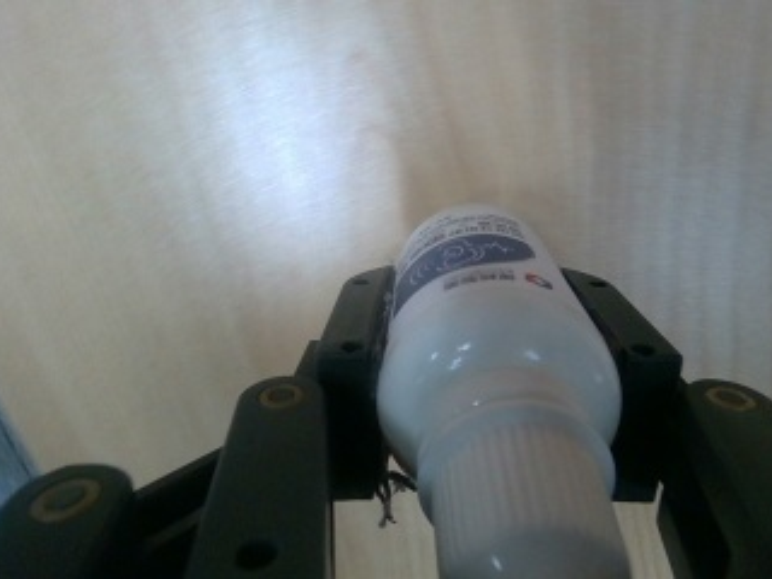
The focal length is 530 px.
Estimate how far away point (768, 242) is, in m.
0.126
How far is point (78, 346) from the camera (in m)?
0.144
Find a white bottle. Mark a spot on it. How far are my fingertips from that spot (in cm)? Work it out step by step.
Where the fingertips would meet: pixel (462, 319), depth ~ 11.2 cm
White bottle: pixel (498, 396), depth ~ 6.3 cm
Ahead = object depth - fingertip depth = 6.3 - 11.2 = -4.9 cm
Right of the fingertips ~ 0.0 cm
Down from the fingertips ~ 0.6 cm
Total distance = sqrt(ahead**2 + right**2 + down**2) = sqrt((-4.9)**2 + 0.0**2 + 0.6**2) = 4.9 cm
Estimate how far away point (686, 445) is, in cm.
6.9
